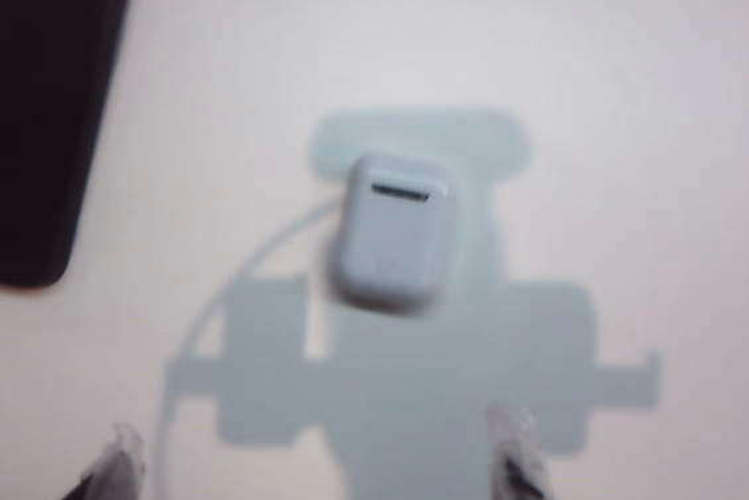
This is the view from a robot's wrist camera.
* **the wireless headphone case seen at column 394, row 232 width (metres):** 0.04
* **the wireless headphone case seen at column 394, row 232 length estimate (metres):** 0.06
* **the phone seen at column 28, row 86 range from camera (metres):** 0.26
